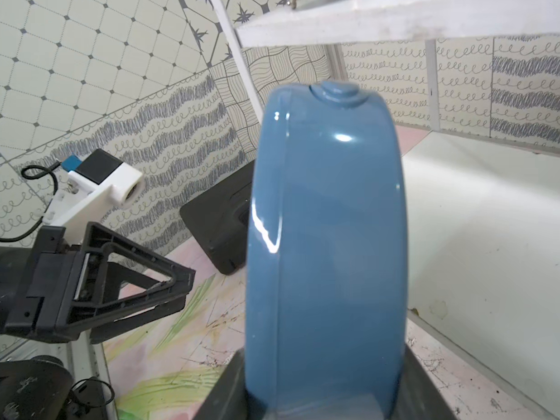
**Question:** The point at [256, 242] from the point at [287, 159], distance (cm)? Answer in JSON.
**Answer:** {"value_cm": 1.9}

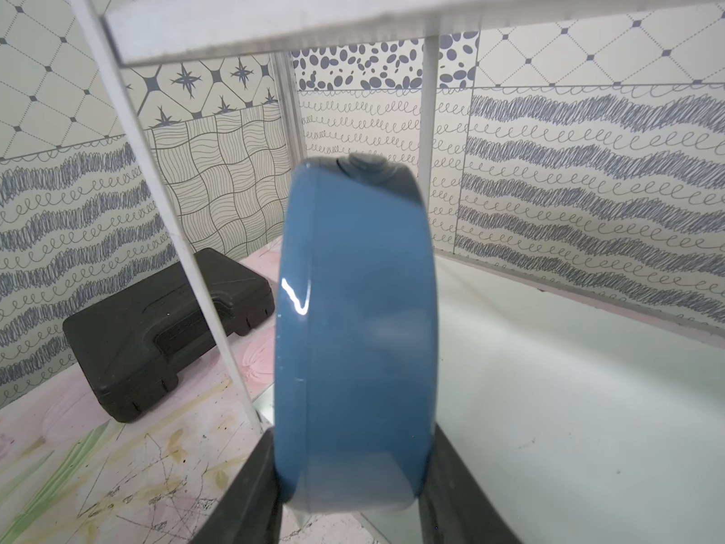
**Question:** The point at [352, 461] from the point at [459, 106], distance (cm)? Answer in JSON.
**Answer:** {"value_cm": 52.9}

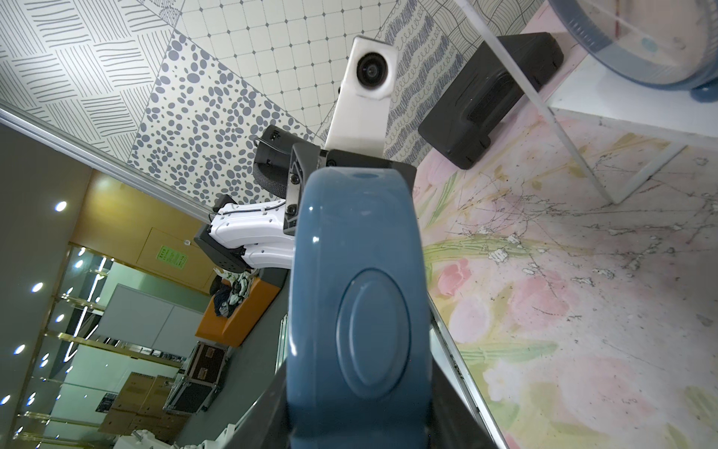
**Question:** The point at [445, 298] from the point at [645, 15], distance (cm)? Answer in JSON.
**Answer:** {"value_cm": 35.4}

